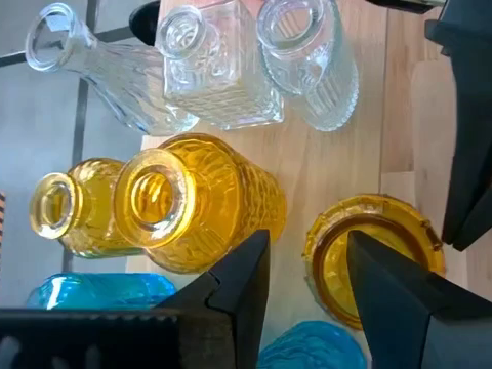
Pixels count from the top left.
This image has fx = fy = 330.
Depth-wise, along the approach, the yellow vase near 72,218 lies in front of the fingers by 2.2 inches.
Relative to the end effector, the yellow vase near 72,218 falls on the left.
